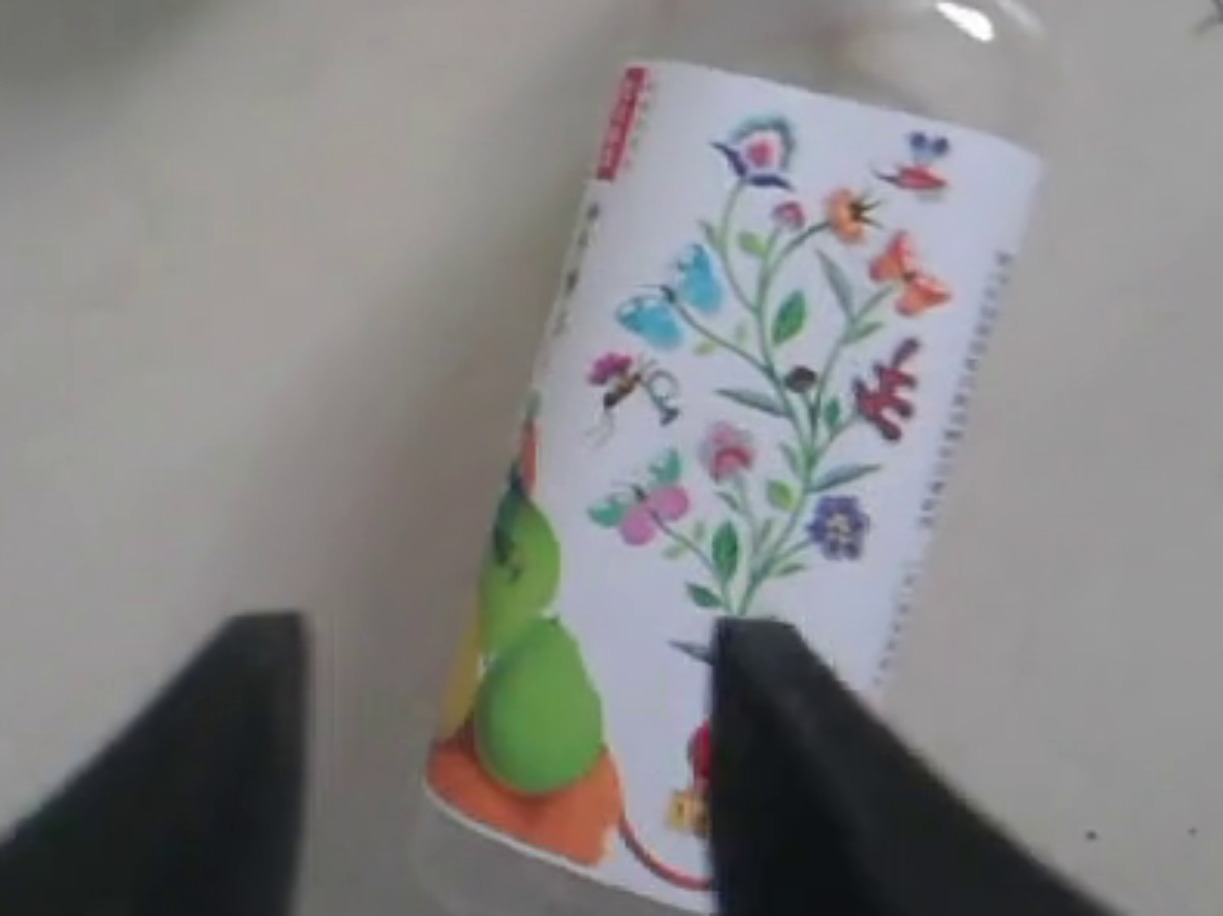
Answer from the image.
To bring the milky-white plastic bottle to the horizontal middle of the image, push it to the left.
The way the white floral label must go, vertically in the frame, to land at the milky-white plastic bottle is up.
